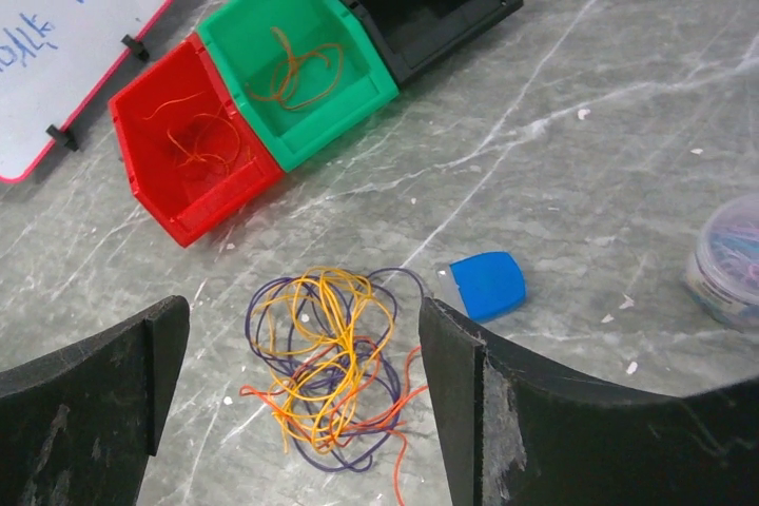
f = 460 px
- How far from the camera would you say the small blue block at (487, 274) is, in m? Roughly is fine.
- Around 0.31 metres.
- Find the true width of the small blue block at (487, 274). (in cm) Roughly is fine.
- Around 4 centimetres.
